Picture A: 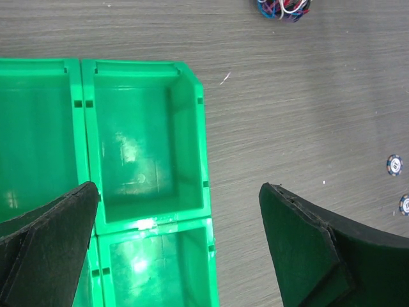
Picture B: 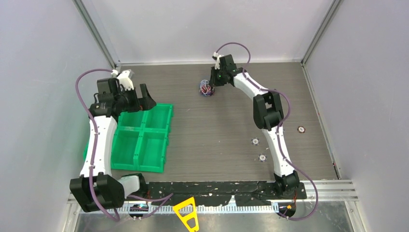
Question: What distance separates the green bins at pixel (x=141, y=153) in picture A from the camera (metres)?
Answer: 0.347 metres

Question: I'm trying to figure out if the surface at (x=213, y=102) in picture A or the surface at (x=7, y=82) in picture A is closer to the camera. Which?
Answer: The surface at (x=7, y=82) in picture A

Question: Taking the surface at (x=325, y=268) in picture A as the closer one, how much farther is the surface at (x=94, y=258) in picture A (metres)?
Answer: 0.169 metres

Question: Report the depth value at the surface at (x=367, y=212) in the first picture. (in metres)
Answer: 0.514 metres

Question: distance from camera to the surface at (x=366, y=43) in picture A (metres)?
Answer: 0.507 metres

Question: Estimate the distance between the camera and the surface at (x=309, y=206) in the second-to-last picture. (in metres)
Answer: 0.108 metres

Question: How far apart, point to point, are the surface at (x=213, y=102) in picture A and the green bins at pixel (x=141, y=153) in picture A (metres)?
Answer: 0.123 metres

